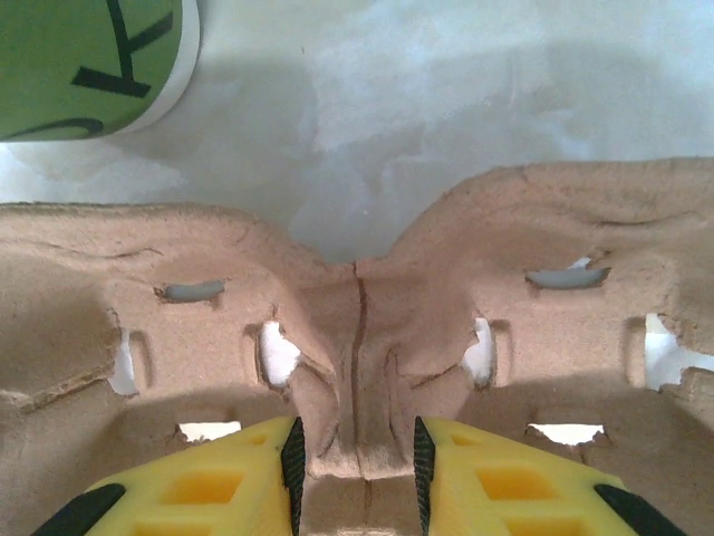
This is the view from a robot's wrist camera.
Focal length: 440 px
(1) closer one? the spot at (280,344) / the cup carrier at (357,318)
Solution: The cup carrier at (357,318).
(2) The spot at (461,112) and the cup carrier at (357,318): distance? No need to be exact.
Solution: Around 0.06 meters.
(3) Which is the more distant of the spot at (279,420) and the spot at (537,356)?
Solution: The spot at (537,356).
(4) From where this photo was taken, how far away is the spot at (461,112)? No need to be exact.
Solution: Around 0.12 meters.
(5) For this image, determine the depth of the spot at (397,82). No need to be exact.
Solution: Around 0.12 meters.
